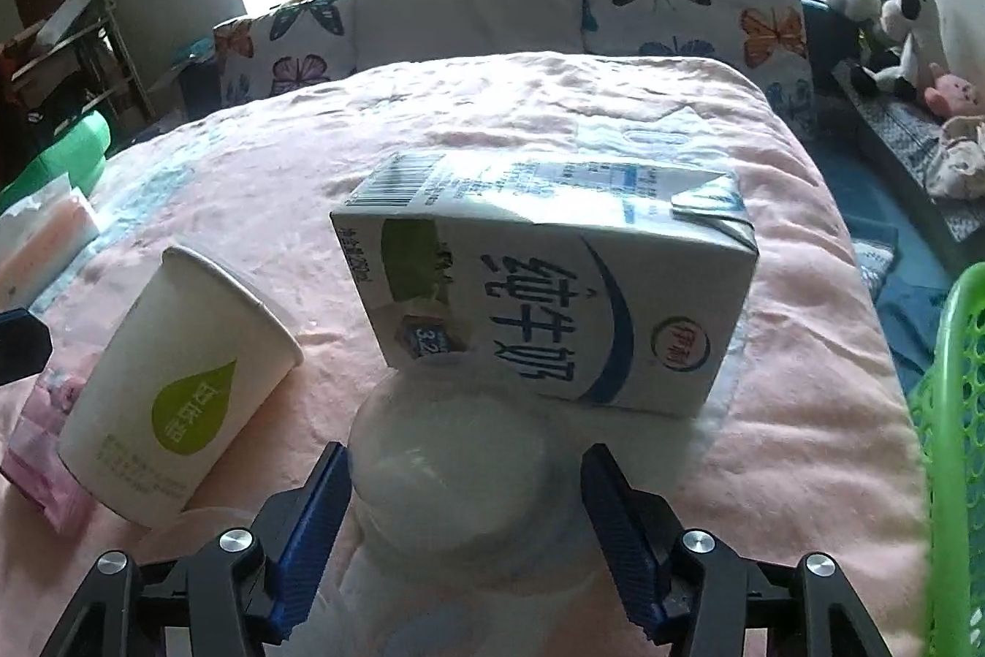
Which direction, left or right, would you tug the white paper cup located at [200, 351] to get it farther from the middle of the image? left
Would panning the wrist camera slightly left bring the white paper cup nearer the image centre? yes
